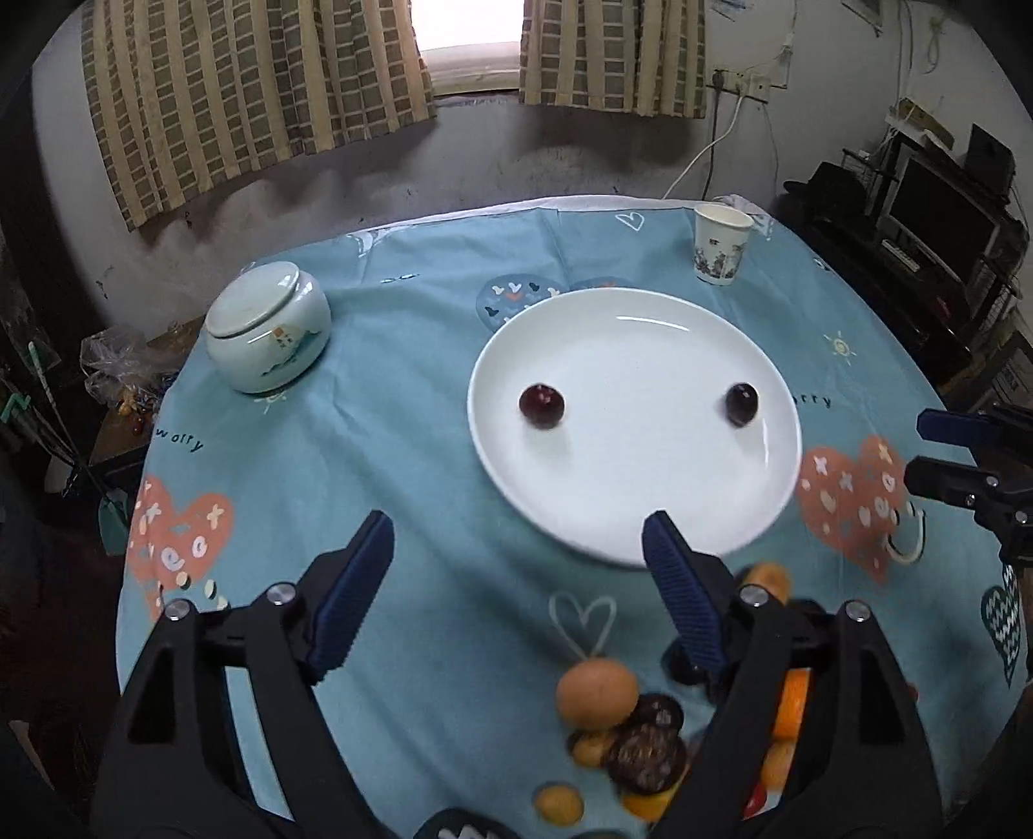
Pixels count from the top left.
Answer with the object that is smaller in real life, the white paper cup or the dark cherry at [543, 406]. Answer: the dark cherry
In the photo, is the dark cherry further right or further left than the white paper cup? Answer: left
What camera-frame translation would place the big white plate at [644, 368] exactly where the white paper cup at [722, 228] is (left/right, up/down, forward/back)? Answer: 11.2 cm to the right; 15.9 cm up; 2.7 cm forward
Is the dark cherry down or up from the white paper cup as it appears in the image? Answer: down
